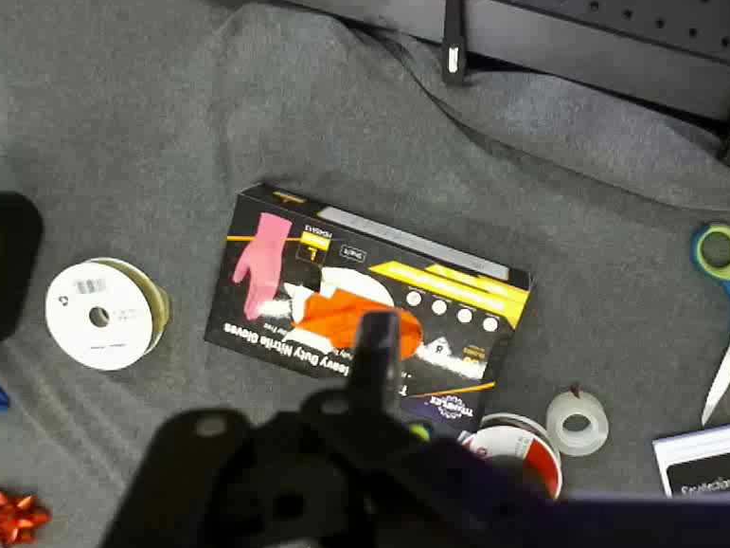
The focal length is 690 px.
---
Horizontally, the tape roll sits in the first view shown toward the right.
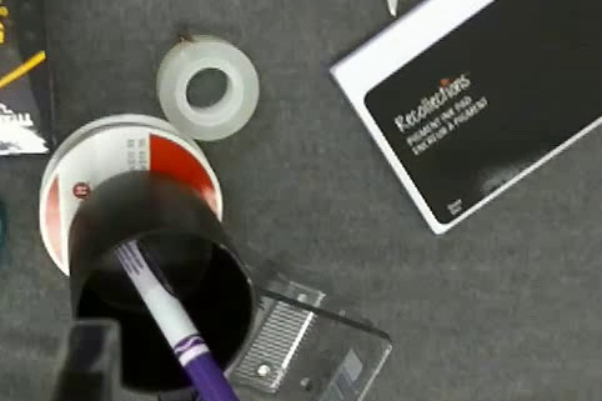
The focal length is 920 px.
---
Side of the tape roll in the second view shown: left.
